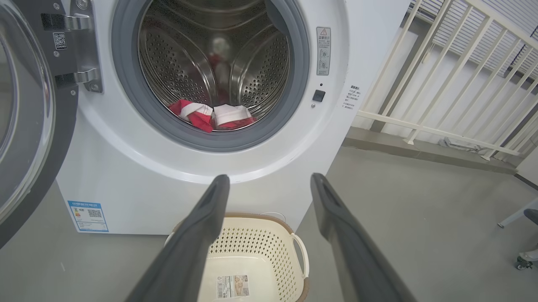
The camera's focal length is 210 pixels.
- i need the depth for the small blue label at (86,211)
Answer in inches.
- 18.6 inches
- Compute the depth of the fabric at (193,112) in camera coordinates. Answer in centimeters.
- 46.7 centimeters
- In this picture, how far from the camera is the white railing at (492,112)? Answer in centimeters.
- 138.4 centimeters
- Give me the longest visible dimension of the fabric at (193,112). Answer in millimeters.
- 94 millimeters
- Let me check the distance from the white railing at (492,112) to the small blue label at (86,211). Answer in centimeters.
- 226.2 centimeters
